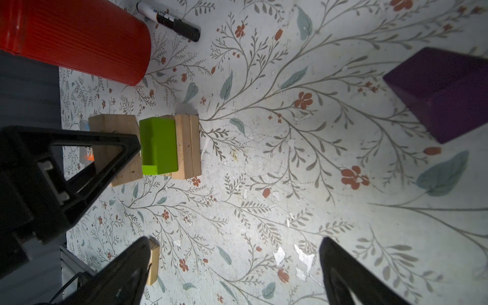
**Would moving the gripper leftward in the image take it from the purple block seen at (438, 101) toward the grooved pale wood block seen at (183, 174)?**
Yes

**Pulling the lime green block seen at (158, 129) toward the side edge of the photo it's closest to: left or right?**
Left

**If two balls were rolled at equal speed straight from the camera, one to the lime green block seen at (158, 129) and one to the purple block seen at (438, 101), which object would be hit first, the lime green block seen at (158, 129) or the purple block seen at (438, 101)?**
The purple block

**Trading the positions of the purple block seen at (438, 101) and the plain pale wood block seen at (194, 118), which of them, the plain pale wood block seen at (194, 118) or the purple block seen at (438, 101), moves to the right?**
The plain pale wood block

